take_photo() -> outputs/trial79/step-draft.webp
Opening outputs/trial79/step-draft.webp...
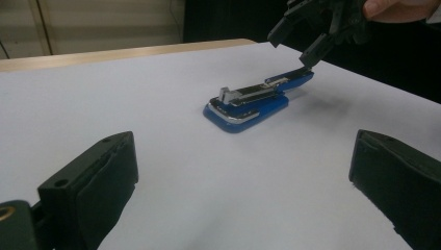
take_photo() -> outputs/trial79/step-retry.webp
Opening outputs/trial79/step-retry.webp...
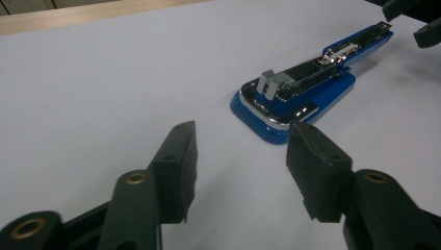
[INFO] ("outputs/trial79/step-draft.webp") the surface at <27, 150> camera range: 193 mm
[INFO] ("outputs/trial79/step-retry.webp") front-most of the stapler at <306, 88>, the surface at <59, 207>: the surface at <59, 207>
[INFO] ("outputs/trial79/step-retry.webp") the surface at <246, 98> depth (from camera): 175 mm
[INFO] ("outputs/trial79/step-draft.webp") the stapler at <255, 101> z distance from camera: 292 mm
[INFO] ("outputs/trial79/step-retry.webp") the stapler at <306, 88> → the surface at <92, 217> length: 163 mm
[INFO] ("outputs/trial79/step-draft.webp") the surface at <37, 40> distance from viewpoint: 1219 mm
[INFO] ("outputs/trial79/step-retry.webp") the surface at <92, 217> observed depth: 64 mm
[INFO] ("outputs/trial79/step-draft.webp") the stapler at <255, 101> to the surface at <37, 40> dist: 1458 mm
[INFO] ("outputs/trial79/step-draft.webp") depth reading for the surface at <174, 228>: 160 mm
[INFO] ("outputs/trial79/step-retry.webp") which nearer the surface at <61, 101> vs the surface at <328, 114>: the surface at <61, 101>
